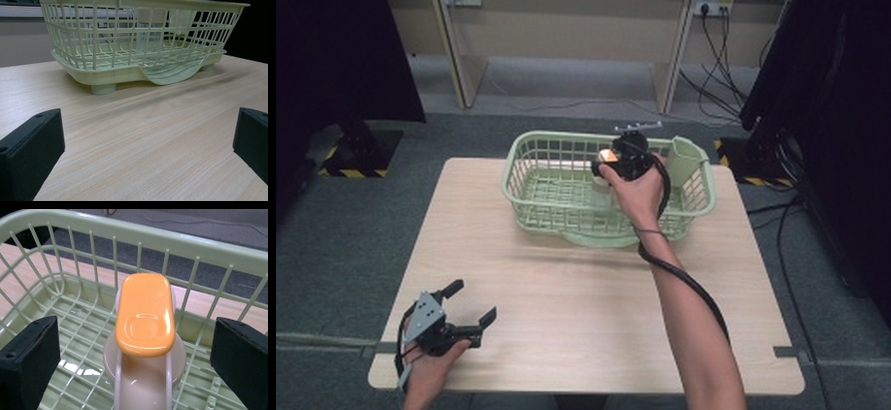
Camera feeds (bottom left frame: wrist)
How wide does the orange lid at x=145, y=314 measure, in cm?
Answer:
2.4 cm
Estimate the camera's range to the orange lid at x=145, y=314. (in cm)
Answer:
9.2 cm
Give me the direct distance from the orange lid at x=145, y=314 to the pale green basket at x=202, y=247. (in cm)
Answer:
13.0 cm
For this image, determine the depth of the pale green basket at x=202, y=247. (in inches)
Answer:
7.4 in
